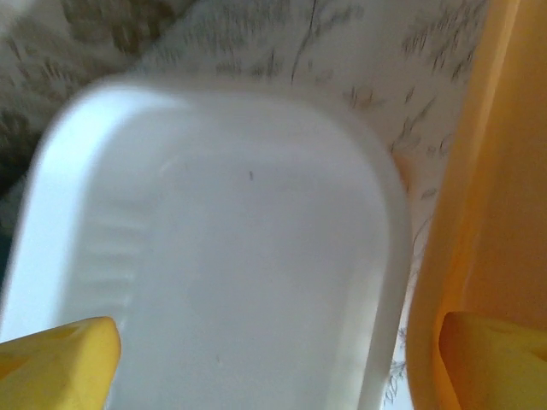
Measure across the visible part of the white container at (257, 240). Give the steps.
Actual span ≈ 17.7 cm
Edges: (14, 242), (411, 242)
Span in pixels = 411 - 14 = 397 px
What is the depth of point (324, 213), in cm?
16.1
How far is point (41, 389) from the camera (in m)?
0.065
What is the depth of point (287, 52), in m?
0.178
